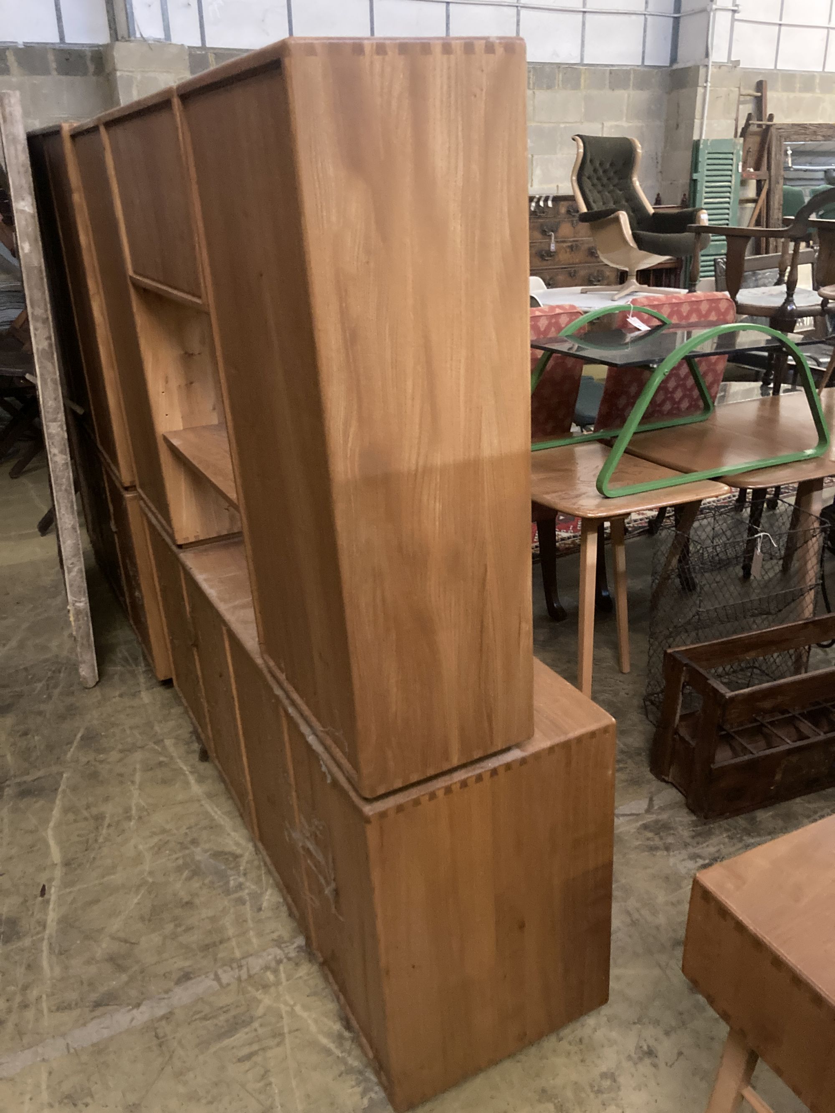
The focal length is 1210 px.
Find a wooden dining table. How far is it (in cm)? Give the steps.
Location: (591, 510)
Opposite edges: (589, 695), (607, 447)
Span in the image = √((607 - 589)² + (695 - 447)²) = 249 px
Real span ≈ 69.2 cm
Distance = focal length × real span / span in the image = 1210 × 69.2 / 249 = 336.3 cm
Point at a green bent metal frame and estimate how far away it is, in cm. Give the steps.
Location: (616, 431)
Opposite edges: (531, 379), (707, 389)
Span in the image = √((707 - 531)² + (389 - 379)²) = 176 px
Real span ≈ 54.1 cm
Distance = focal length × real span / span in the image = 1210 × 54.1 / 176 = 371.9 cm
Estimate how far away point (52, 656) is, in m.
4.159
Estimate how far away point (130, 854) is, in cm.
318.7
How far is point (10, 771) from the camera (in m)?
3.539
